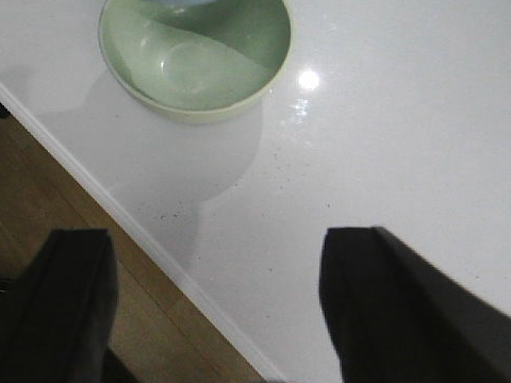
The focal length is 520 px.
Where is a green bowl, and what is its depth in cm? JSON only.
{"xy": [196, 64], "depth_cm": 39.7}
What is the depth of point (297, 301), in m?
0.34
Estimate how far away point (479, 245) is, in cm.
35.9
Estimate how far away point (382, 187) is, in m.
0.38
